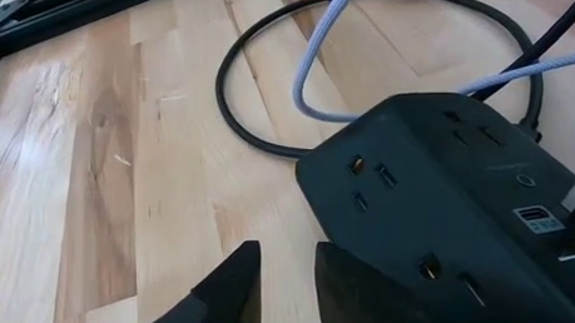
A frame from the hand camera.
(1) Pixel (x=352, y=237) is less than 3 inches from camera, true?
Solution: no
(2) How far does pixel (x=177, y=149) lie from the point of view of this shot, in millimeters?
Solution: 257 millimeters
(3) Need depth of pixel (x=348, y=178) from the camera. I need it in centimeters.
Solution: 15.0 centimeters
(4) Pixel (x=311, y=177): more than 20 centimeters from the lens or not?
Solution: no
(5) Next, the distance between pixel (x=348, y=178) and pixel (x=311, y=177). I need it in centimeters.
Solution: 1.9 centimeters
